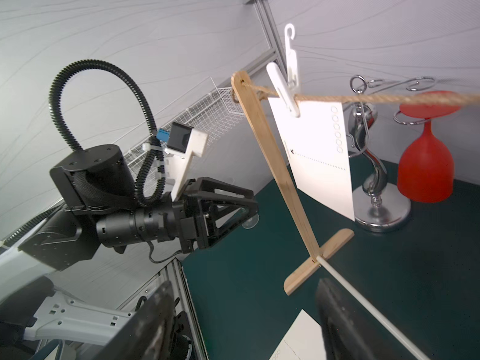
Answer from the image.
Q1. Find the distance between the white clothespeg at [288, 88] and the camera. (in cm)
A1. 21.1 cm

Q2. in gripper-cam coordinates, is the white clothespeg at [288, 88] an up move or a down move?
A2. up

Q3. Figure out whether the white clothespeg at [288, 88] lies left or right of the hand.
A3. right

